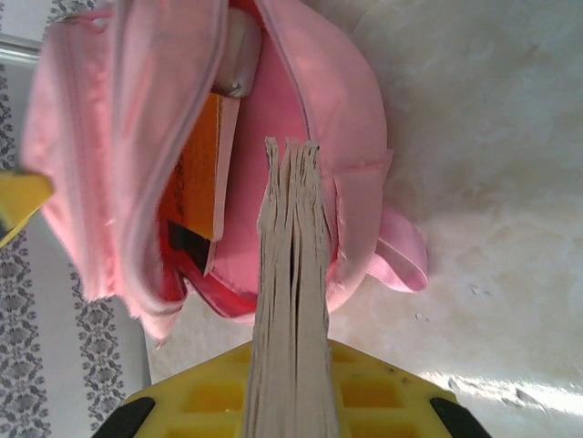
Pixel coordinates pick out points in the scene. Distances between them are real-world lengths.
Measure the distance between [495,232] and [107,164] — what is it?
10.18 inches

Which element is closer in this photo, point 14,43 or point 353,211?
point 353,211

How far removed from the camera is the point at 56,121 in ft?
0.730

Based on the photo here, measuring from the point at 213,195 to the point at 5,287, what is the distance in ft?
1.789

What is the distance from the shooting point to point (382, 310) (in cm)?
30.8

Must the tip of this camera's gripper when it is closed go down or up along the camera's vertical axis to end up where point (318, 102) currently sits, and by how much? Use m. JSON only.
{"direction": "up", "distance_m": 0.112}

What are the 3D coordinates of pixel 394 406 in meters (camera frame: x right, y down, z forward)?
(0.021, 0.037, 0.073)

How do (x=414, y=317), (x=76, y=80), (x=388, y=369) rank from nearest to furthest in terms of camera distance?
1. (x=388, y=369)
2. (x=76, y=80)
3. (x=414, y=317)

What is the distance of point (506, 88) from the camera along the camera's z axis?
0.742 ft

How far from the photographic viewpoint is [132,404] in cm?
6.2

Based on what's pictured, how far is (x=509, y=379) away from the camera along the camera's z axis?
23.9 centimetres

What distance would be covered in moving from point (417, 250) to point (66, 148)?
0.831 feet

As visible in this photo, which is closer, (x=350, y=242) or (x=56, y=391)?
(x=350, y=242)

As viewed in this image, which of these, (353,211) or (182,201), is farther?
(182,201)

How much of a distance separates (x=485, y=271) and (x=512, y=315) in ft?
0.106

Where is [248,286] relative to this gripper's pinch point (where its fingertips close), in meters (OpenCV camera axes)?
(-0.050, 0.038, 0.318)

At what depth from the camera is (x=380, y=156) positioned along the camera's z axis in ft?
0.866

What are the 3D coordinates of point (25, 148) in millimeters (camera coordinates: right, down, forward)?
(-185, -52, 246)

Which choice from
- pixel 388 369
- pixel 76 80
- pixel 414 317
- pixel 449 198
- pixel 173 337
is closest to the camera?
pixel 388 369

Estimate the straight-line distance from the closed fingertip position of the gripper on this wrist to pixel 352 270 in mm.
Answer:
180

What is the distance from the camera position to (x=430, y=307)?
10.86 inches

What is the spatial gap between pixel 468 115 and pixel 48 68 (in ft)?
0.887

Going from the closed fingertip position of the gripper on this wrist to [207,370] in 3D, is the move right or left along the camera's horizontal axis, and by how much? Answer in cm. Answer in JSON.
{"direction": "left", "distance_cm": 1.8}

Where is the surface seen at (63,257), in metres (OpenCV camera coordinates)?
(-0.456, 0.070, 0.709)

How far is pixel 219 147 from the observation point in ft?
1.118

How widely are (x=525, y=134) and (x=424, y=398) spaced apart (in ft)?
0.704

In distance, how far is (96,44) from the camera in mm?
212
